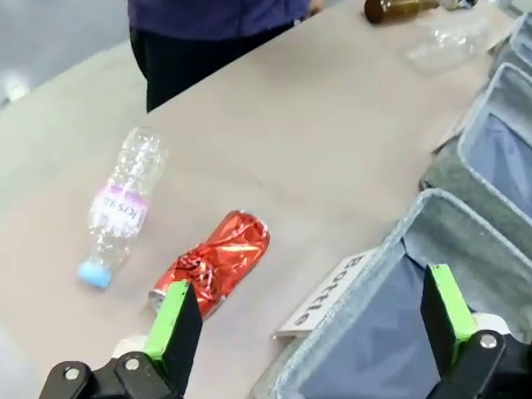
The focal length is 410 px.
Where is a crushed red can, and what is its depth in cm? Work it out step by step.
Pixel: (220, 261)
Endpoints: (191, 249), (234, 287)
Size in the image = √((234 − 191)² + (287 − 249)²) = 57 px
Physical size ≈ 5.6 cm
Depth = focal length × physical size ÷ size in the image = 410 × 5.6 ÷ 57 = 40.3 cm
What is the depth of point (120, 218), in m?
0.384
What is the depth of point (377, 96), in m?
0.610
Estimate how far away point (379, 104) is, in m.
0.600
